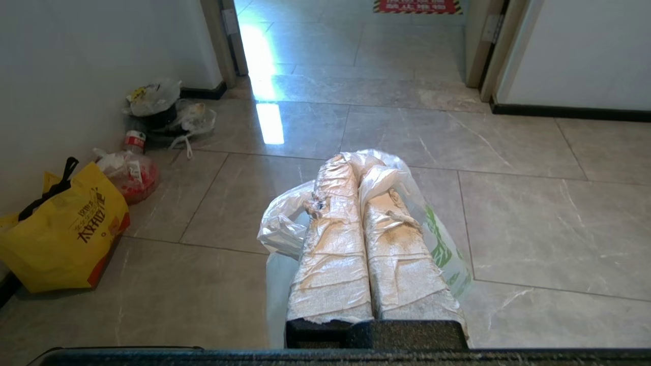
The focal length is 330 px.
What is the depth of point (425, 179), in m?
1.110
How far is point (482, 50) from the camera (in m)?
1.387
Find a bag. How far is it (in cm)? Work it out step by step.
Pixel: (57, 238)
Edge pixels: (35, 200), (103, 268)
Size in the image = sqrt((103 - 35)^2 + (268 - 200)^2) = 96 px
True size ≈ 22.8 cm
Distance = focal length * true size / size in the image = 330 * 22.8 / 96 = 78.4 cm
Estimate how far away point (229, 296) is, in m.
0.836
